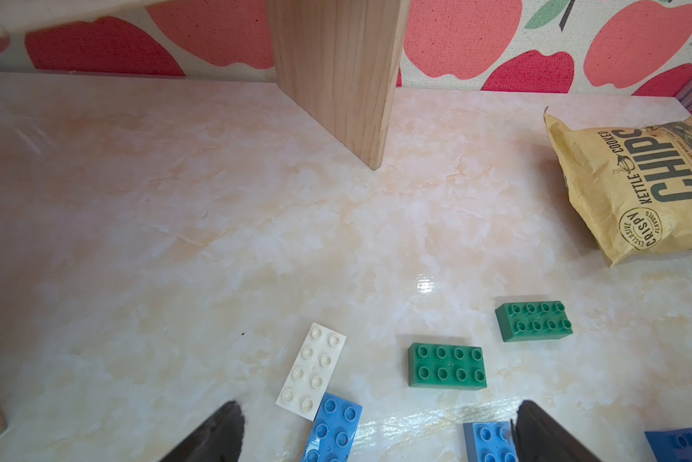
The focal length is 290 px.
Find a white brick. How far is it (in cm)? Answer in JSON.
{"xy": [308, 378], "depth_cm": 22.5}
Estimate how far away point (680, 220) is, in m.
0.311
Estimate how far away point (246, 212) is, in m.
0.314
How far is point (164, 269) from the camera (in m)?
0.272
